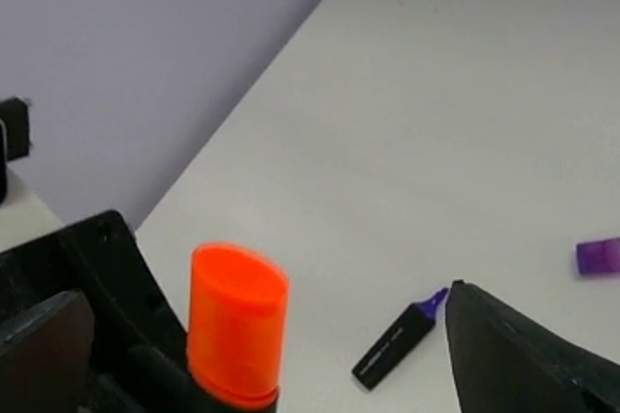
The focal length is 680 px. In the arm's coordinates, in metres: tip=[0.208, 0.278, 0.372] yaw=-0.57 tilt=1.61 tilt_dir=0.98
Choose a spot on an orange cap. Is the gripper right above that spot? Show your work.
Orange cap: at (240, 290)
Spot straight below the gripper: (277, 311)
Offset right in the image ≈ -0.007 m
Offset up in the image ≈ 0.005 m
Image right, in the arm's axes = (cos(yaw), sin(yaw)) = (cos(-0.57), sin(-0.57)) = (0.842, -0.540)
Image up, in the arm's axes = (-sin(yaw), cos(yaw)) = (0.540, 0.842)
Move = offset right * image right + offset up * image up = -0.007 * (0.842, -0.540) + 0.005 * (0.540, 0.842) = (-0.003, 0.008) m
Goal = tip + move = (0.208, 0.278) + (-0.003, 0.008) = (0.205, 0.286) m
Length of the move = sqrt((-0.003)^2 + 0.008^2) = 0.009 m
Lined up (within 0.02 m)? 0.009 < 0.02, so yes
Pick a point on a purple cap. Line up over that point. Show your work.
Purple cap: at (598, 256)
Spot straight below the gripper: (277, 311)
Offset right in the image ≈ 0.066 m
Offset up in the image ≈ 0.211 m
Image right, in the arm's axes = (cos(yaw), sin(yaw)) = (cos(-0.57), sin(-0.57)) = (0.842, -0.540)
Image up, in the arm's axes = (-sin(yaw), cos(yaw)) = (0.540, 0.842)
Move = offset right * image right + offset up * image up = 0.066 * (0.842, -0.540) + 0.211 * (0.540, 0.842) = (0.170, 0.142) m
Goal = tip + move = (0.208, 0.278) + (0.170, 0.142) = (0.378, 0.420) m
Length of the move = sqrt(0.170^2 + 0.142^2) = 0.222 m
Already lined up (within 0.02 m)? 0.222 >= 0.02, so no
